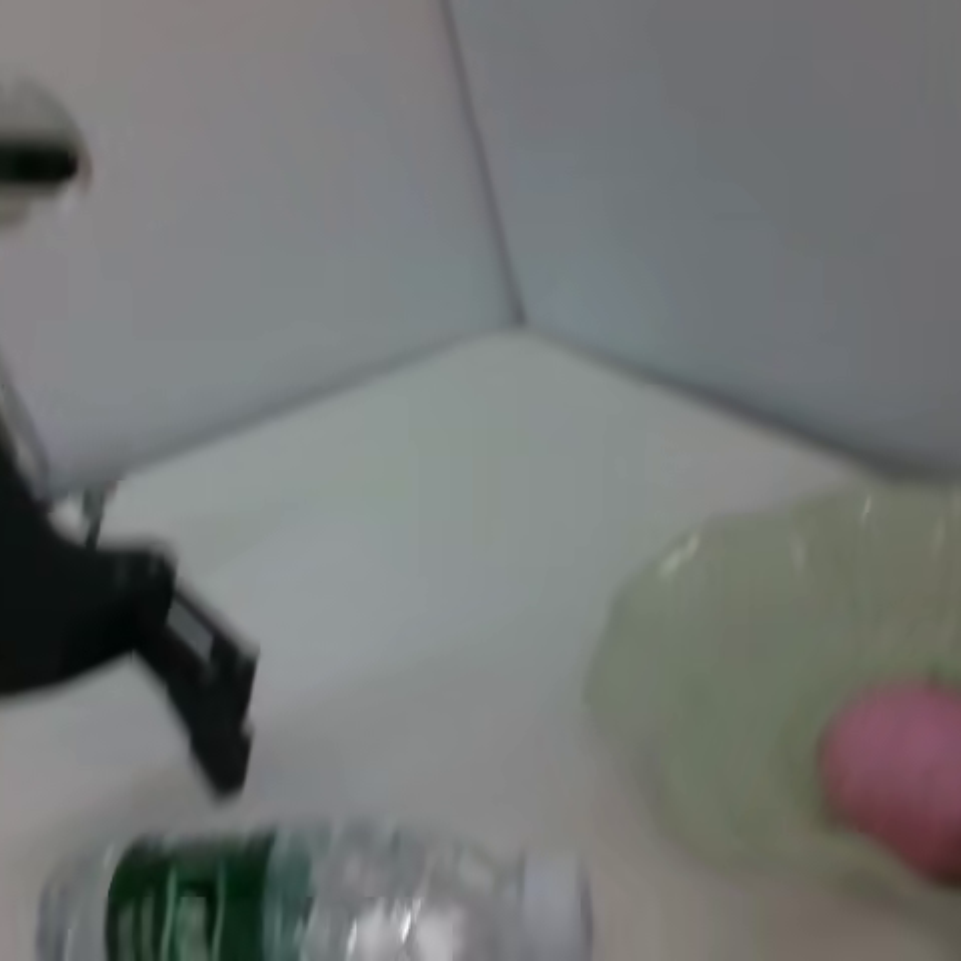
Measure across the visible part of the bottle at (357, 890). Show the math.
Actual size ≈ 17.9 cm
Edge pixels: (47, 890), (587, 890)
Apparent size = 587 - 47 = 540 px
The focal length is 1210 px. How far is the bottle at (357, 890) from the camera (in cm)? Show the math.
Depth = focal length × actual size / apparent size = 1210 × 17.9 / 540 = 40.1 cm
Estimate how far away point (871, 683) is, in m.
0.473
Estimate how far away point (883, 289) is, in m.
0.576
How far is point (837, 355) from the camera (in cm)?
62.3
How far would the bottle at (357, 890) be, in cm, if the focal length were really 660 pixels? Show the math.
Depth = focal length × actual size / apparent size = 660 × 17.9 / 540 = 21.9 cm
